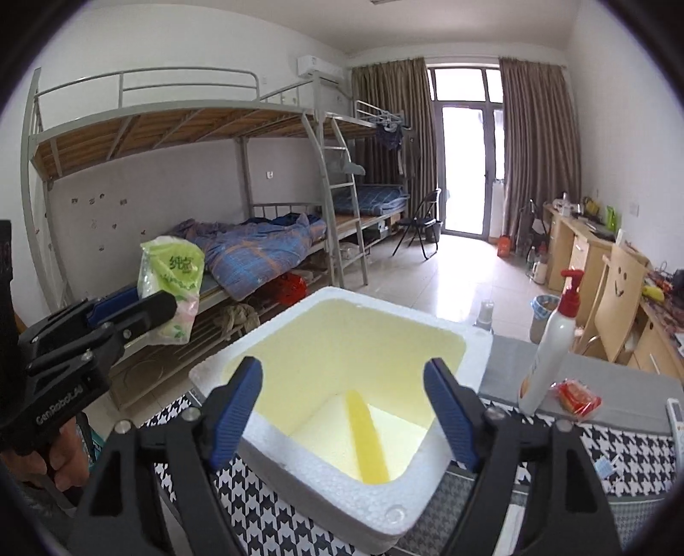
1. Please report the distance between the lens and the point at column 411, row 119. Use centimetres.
I'd say 304 cm.
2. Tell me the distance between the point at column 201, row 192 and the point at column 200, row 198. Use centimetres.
Around 6 cm.
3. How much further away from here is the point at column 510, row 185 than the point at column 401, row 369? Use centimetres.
The point at column 510, row 185 is 248 cm farther back.
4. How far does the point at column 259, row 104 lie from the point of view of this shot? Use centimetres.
Depth: 123 cm.
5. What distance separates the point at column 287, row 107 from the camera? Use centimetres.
It's about 141 cm away.
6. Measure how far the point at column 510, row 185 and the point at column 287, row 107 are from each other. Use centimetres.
289 cm
